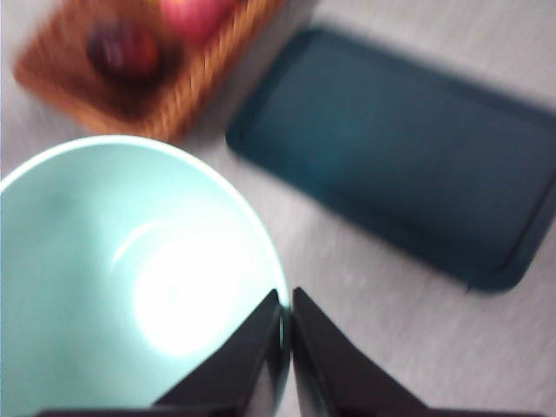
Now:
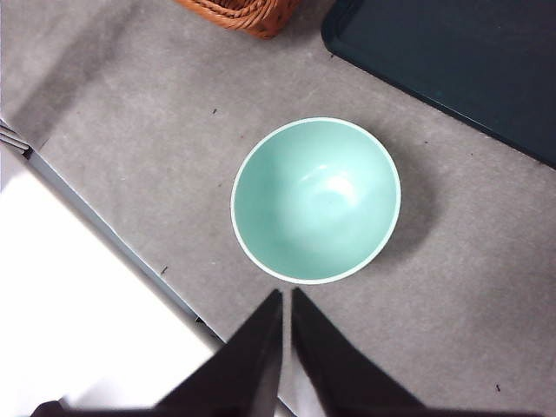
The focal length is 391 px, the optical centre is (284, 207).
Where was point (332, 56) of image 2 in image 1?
[237, 156]
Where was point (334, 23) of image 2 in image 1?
[237, 124]
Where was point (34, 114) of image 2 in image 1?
out of view
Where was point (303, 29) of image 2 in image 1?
[208, 127]
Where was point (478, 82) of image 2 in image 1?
[374, 189]
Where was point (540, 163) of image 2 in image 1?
[437, 272]
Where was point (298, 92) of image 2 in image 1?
hidden
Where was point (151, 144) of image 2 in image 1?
hidden
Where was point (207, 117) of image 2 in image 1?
hidden
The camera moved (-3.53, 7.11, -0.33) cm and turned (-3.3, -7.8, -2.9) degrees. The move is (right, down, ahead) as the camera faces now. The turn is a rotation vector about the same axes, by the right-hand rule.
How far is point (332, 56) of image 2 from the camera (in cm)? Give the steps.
Match in image 1: (237, 156)
Lens distortion: small
Without the rotation = (237, 156) rotated by (3.3, 7.8, 2.9) degrees = (293, 132)
Shift in y = 132 - 56 = 76 px
Pixels from centre = 132 - 207 = -75 px
Depth = (focal length * move down - pixels from centre * move ahead) / shift = (391 * 7.11 - (-75) * (-0.33)) / 76 = (2780.01 - 24.75) / 76 = 2755.26 / 76 = 36.3 cm
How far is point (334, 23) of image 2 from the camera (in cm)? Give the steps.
Match in image 1: (237, 124)
Lens distortion: small
Without the rotation = (237, 124) rotated by (3.3, 7.8, 2.9) degrees = (295, 100)
Shift in y = 100 - 23 = 77 px
Pixels from centre = 100 - 207 = -107 px
Depth = (focal length * move down - pixels from centre * move ahead) / shift = (391 * 7.11 - (-107) * (-0.33)) / 77 = (2780.01 - 35.31) / 77 = 2744.7 / 77 = 35.6 cm
